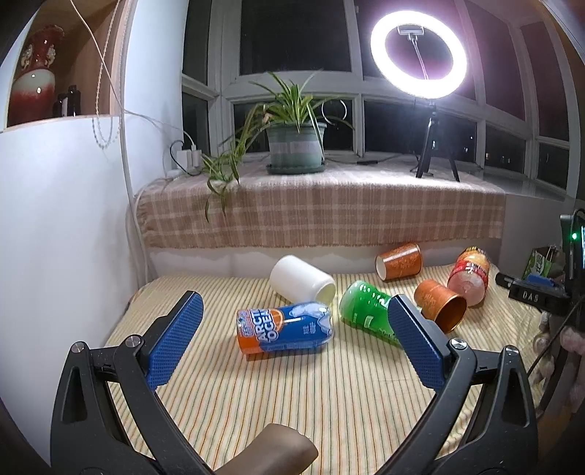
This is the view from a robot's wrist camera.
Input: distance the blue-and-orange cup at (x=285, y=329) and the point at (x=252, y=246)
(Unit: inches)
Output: Roughly 9.0 inches.
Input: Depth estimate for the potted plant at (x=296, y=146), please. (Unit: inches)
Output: Roughly 18.6 inches.
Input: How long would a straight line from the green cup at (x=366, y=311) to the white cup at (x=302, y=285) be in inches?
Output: Roughly 4.1 inches.
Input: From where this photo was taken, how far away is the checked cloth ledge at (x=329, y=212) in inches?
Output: Roughly 16.7 inches.
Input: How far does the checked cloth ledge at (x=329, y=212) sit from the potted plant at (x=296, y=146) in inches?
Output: Roughly 6.6 inches.
